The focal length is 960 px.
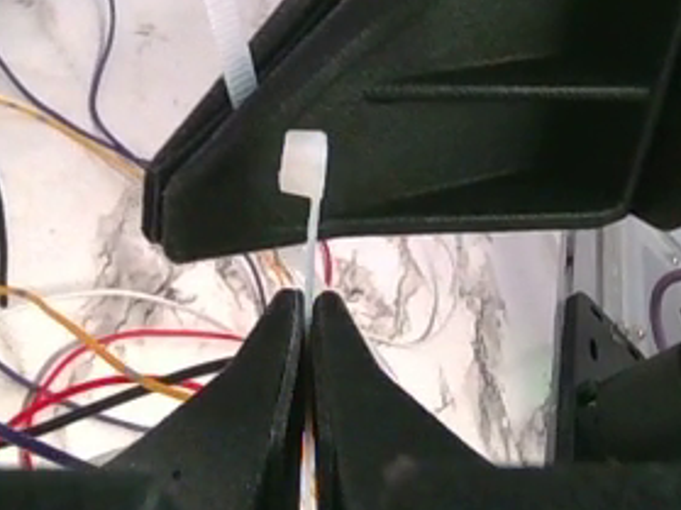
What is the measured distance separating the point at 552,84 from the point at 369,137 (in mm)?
31

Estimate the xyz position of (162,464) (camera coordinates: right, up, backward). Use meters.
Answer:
(-0.015, -0.018, -0.081)

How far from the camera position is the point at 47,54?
34.8 centimetres

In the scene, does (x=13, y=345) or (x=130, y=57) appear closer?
(x=13, y=345)

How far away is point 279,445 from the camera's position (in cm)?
8.9

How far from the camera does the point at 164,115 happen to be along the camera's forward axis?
38.0 centimetres

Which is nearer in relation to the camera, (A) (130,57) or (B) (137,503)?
(B) (137,503)

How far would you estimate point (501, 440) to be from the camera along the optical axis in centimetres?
43.7

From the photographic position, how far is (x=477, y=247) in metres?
0.516

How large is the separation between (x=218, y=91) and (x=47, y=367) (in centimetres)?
16.6

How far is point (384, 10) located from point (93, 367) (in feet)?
0.631

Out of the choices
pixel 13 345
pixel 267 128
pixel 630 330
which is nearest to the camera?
pixel 267 128

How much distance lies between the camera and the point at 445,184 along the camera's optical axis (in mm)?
159

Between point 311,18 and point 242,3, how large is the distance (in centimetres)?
34.5

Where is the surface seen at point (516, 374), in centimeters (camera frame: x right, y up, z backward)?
(8.6, -5.8, -47.7)

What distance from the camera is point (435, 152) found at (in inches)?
6.07

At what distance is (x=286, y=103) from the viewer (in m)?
0.134

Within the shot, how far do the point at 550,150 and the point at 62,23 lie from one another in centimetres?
25.4

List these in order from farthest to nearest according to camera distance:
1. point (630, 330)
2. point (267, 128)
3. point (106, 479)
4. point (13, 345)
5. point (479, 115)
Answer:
point (630, 330) > point (13, 345) > point (479, 115) > point (267, 128) > point (106, 479)

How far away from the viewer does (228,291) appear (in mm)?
354

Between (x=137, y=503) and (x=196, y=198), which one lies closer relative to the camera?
(x=137, y=503)

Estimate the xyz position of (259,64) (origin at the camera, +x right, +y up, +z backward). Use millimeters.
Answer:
(-12, 28, -141)

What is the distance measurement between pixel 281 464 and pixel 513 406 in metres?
0.387
